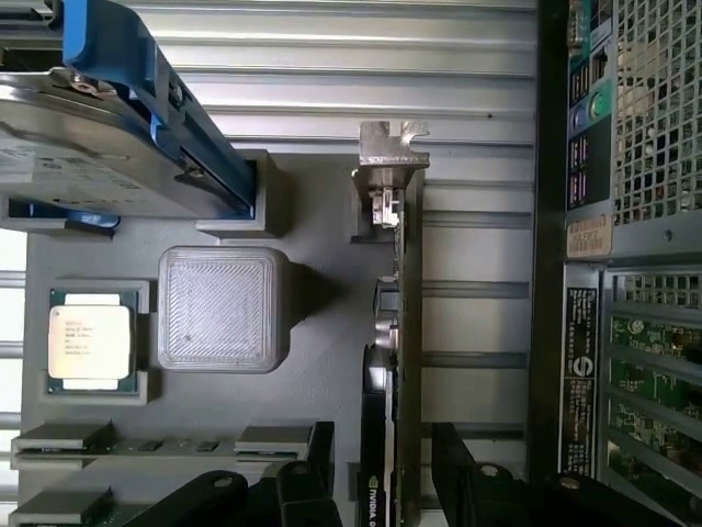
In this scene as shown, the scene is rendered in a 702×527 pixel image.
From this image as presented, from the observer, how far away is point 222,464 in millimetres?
212

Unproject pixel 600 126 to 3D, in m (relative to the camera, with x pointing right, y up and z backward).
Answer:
(0.113, 0.064, -0.193)

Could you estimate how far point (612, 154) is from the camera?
0.605 feet

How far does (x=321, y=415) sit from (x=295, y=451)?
0.090 ft

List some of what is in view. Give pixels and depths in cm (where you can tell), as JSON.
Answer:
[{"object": "square CPU chip", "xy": [91, 343], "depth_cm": 21.7}, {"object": "gpu", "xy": [408, 329]}, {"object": "grey parts tray", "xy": [329, 275], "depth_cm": 23.4}]

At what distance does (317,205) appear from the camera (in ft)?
0.774

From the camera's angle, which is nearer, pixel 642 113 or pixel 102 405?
pixel 642 113

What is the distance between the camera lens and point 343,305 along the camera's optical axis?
0.768 ft

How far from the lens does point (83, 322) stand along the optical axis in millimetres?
218

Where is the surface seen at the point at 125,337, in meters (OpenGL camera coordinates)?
(-0.114, -0.035, -0.218)

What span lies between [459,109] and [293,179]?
0.101 m

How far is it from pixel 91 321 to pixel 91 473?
8.4 centimetres

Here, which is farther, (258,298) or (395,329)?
(395,329)

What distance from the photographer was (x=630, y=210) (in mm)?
171

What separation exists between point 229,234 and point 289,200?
1.56 inches

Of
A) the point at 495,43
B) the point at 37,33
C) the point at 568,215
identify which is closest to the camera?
the point at 37,33

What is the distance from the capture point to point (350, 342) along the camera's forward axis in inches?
9.19

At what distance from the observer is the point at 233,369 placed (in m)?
0.095
